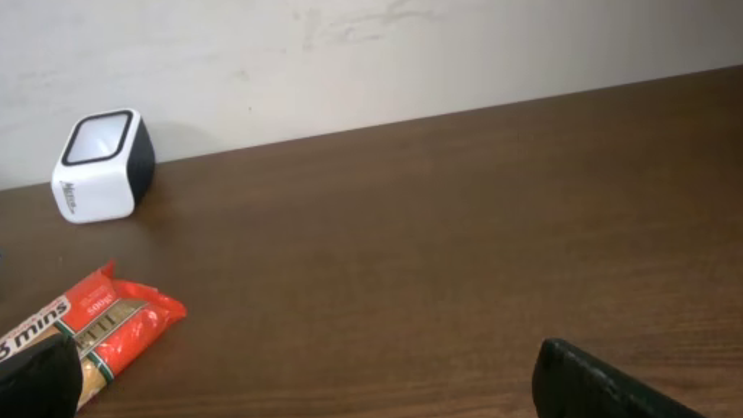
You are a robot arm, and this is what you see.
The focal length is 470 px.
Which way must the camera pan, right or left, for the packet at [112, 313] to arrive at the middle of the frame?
left
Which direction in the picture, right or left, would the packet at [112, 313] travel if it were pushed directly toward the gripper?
right
